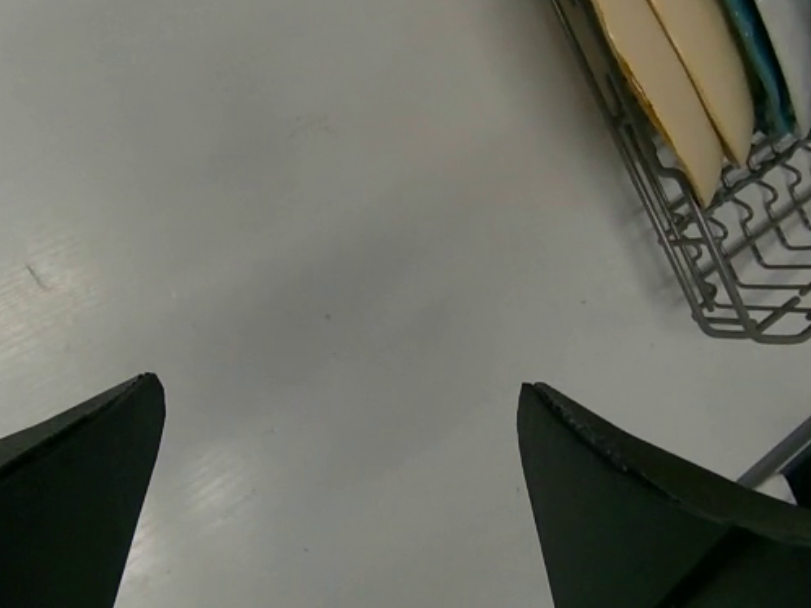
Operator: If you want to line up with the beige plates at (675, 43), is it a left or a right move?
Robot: Pretty sure it's right.
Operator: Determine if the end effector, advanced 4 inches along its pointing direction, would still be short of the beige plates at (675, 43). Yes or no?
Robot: yes
